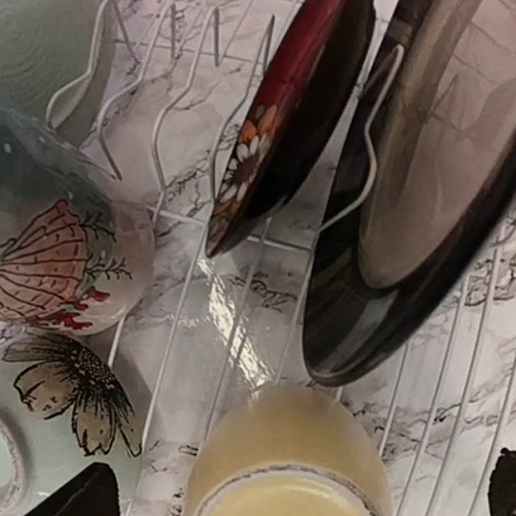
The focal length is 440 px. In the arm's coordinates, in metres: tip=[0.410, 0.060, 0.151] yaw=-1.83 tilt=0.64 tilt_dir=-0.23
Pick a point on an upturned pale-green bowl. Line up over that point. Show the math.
Upturned pale-green bowl: at (10, 439)
Where the gripper would land: (301, 475)
Offset right in the picture ≈ -0.124 m
Offset up in the picture ≈ -0.008 m, after correcting for the viewing angle (in raw pixels, the point is above the landing spot)
Picture right, in the arm's axes = (cos(yaw), sin(yaw)) = (cos(-1.83), sin(-1.83)) = (-0.256, -0.967)
Picture up, in the arm's axes = (-sin(yaw), cos(yaw)) = (0.967, -0.256)
Move = offset right * picture right + offset up * picture up = -0.124 * (-0.256, -0.967) + (-0.008) * (0.967, -0.256) = (0.024, 0.122) m
Goal = tip + move = (0.410, 0.060) + (0.024, 0.122) = (0.434, 0.182) m
Length of the move = sqrt(0.024^2 + 0.122^2) = 0.124 m
Already lined up (within 0.02 m)? 0.124 >= 0.02, so no
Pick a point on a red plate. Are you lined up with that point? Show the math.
Red plate: at (288, 122)
Where the gripper would land: (301, 475)
Offset right in the picture ≈ -0.003 m
Offset up in the picture ≈ 0.096 m
Picture right, in the arm's axes = (cos(yaw), sin(yaw)) = (cos(-1.83), sin(-1.83)) = (-0.256, -0.967)
Picture up, in the arm's axes = (-sin(yaw), cos(yaw)) = (0.967, -0.256)
Move = offset right * picture right + offset up * picture up = -0.003 * (-0.256, -0.967) + 0.096 * (0.967, -0.256) = (0.094, -0.022) m
Goal = tip + move = (0.410, 0.060) + (0.094, -0.022) = (0.504, 0.038) m
Length of the move = sqrt(0.094^2 + (-0.022)^2) = 0.097 m
Lined up (within 0.02 m)? 0.097 >= 0.02, so no
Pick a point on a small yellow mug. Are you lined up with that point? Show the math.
Small yellow mug: at (283, 515)
Where the gripper would land: (301, 475)
Offset right in the picture ≈ -0.004 m
Offset up in the picture ≈ -0.011 m
Picture right, in the arm's axes = (cos(yaw), sin(yaw)) = (cos(-1.83), sin(-1.83)) = (-0.256, -0.967)
Picture up, in the arm's axes = (-sin(yaw), cos(yaw)) = (0.967, -0.256)
Move = offset right * picture right + offset up * picture up = -0.004 * (-0.256, -0.967) + (-0.011) * (0.967, -0.256) = (-0.010, 0.007) m
Goal = tip + move = (0.410, 0.060) + (-0.010, 0.007) = (0.400, 0.067) m
Length of the move = sqrt((-0.010)^2 + 0.007^2) = 0.012 m
Lined up (within 0.02 m)? 0.012 < 0.02, so yes
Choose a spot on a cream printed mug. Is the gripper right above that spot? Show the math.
Cream printed mug: at (23, 223)
Where the gripper would land: (301, 475)
Offset right in the picture ≈ -0.086 m
Offset up in the picture ≈ 0.070 m
Picture right, in the arm's axes = (cos(yaw), sin(yaw)) = (cos(-1.83), sin(-1.83)) = (-0.256, -0.967)
Picture up, in the arm's axes = (-sin(yaw), cos(yaw)) = (0.967, -0.256)
Move = offset right * picture right + offset up * picture up = -0.086 * (-0.256, -0.967) + 0.070 * (0.967, -0.256) = (0.090, 0.065) m
Goal = tip + move = (0.410, 0.060) + (0.090, 0.065) = (0.500, 0.125) m
Length of the move = sqrt(0.090^2 + 0.065^2) = 0.111 m
Lined up (within 0.02 m)? 0.111 >= 0.02, so no
